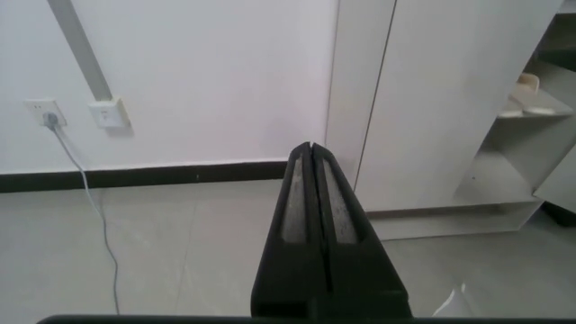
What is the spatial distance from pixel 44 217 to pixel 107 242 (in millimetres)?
210

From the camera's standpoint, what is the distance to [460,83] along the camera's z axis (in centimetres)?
46.2

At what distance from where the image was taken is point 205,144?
792mm

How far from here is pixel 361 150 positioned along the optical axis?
0.54m

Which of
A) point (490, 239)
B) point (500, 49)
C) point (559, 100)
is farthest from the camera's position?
point (490, 239)

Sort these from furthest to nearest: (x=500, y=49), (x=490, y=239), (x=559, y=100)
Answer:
(x=490, y=239) > (x=559, y=100) > (x=500, y=49)

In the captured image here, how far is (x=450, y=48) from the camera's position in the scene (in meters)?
0.42

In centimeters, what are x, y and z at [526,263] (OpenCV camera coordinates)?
(60.9, 24.9, 72.7)

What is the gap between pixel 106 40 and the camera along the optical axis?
609 millimetres

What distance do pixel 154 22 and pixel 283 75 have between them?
0.29 meters

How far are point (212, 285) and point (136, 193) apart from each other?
36.9 cm

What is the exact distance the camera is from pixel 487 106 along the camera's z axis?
1.628 feet

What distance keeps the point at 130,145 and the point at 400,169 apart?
2.181ft

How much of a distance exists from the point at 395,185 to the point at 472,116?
191 mm

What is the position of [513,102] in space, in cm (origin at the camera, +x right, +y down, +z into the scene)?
(46.3, -12.6, 58.7)

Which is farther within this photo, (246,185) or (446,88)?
(246,185)

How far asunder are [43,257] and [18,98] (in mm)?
380

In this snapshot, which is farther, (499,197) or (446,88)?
(499,197)

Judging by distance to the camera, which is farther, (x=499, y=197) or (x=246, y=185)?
(x=246, y=185)

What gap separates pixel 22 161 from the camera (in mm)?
775

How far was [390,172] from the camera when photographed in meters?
0.58

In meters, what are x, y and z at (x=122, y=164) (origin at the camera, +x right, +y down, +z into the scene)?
(-0.444, -0.001, 0.805)

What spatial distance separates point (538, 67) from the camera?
0.66m
